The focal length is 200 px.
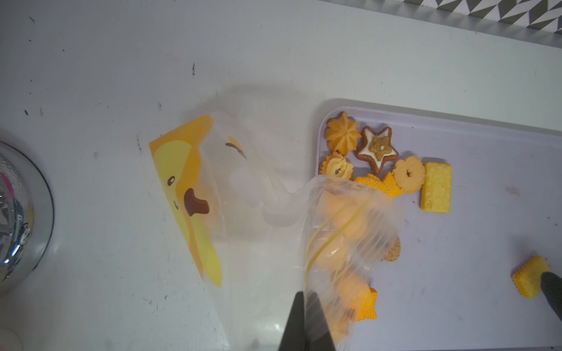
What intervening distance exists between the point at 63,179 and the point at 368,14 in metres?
0.39

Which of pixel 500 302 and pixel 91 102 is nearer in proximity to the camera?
pixel 91 102

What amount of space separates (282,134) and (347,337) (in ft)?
0.76

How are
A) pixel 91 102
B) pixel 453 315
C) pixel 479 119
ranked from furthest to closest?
pixel 479 119 > pixel 453 315 > pixel 91 102

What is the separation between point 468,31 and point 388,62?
5.27 inches

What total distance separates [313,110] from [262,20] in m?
0.12

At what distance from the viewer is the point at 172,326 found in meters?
0.20

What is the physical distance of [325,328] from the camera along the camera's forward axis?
7.1 centimetres

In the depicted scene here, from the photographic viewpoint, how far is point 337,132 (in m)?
0.23

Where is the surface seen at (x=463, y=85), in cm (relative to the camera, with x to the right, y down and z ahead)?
(22.7, -13.0, 26.7)

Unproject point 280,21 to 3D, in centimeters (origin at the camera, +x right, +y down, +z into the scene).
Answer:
(-1.9, -19.1, 24.1)

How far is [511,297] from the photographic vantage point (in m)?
0.25

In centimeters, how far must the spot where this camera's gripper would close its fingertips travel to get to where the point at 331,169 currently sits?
15.3

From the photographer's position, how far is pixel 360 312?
0.23 metres

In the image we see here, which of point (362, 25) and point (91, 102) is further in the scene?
point (362, 25)

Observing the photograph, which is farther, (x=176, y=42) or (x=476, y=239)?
(x=476, y=239)

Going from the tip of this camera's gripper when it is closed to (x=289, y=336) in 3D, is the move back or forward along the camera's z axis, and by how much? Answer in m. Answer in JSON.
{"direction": "back", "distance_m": 0.031}

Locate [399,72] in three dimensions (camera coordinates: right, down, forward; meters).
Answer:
(0.136, -0.140, 0.257)

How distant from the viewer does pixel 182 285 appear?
20.7 cm

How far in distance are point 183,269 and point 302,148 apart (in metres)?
0.18

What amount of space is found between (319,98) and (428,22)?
0.19 metres

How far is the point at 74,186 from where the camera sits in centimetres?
19.9

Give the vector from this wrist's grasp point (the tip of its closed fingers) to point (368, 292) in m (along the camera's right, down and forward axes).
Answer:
(0.084, 0.063, 0.131)

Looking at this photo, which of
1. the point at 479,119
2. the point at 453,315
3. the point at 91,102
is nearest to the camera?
the point at 91,102

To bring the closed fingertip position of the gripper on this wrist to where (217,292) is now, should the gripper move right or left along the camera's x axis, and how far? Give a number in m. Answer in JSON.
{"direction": "left", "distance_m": 0.085}

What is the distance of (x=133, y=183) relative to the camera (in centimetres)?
20.8

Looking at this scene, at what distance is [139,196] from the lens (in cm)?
20.8
